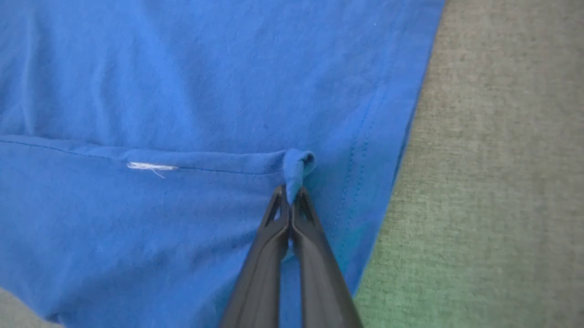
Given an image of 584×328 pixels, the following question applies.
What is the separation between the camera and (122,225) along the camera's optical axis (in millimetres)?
104

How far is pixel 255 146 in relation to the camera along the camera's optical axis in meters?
0.10

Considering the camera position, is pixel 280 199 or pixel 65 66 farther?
pixel 65 66

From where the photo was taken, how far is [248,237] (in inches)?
3.73

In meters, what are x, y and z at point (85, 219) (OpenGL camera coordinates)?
(-0.102, -0.029, -0.109)

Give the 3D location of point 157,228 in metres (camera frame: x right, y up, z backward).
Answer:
(-0.060, -0.030, -0.101)

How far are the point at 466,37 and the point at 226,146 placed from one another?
0.401ft

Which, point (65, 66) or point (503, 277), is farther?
point (65, 66)

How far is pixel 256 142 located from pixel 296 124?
0.02 m

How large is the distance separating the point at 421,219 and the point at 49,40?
0.26 metres

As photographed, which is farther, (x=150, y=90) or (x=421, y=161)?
(x=150, y=90)

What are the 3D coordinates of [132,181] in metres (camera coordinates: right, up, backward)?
(-0.076, -0.009, -0.107)

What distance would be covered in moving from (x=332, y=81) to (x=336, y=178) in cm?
4.5

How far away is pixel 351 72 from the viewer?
0.10 meters

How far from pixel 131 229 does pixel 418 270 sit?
127 mm

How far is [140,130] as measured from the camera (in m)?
0.12

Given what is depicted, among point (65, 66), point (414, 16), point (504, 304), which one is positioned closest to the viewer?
point (504, 304)

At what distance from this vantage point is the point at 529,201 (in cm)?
8.4

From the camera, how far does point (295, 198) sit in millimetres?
88

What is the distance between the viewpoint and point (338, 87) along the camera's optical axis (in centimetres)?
10.3

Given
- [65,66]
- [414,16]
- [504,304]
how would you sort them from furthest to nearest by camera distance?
[65,66] > [414,16] > [504,304]

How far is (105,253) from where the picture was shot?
0.10 meters
